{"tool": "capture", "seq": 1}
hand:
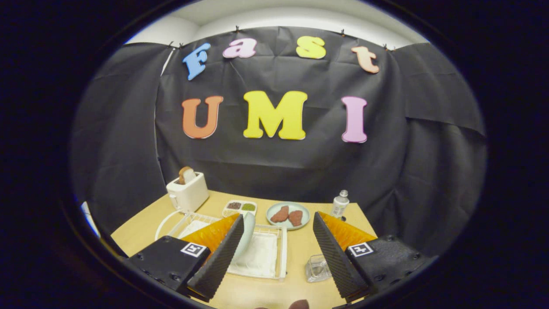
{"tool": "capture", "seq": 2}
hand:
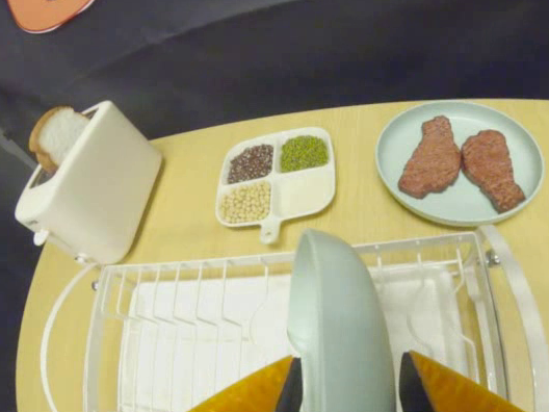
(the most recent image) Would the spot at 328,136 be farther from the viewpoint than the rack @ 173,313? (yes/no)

Yes.

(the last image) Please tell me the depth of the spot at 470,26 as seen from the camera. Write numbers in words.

Forty-one centimetres.

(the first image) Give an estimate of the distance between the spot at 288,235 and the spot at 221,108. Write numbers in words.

Eighty-three centimetres.

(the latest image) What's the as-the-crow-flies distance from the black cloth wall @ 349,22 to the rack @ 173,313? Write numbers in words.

Fifty-five centimetres.

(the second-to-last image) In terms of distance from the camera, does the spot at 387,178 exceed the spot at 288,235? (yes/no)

Yes.

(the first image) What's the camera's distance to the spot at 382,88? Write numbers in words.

Sixty centimetres.

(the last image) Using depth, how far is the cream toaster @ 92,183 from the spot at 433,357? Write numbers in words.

Forty-five centimetres.

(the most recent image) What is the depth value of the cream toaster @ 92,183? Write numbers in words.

Forty centimetres.

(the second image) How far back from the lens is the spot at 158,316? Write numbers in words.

Thirty-seven centimetres.

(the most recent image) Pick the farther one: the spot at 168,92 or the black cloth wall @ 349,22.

The spot at 168,92.

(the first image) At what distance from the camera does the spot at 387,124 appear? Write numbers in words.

Sixty-six centimetres.

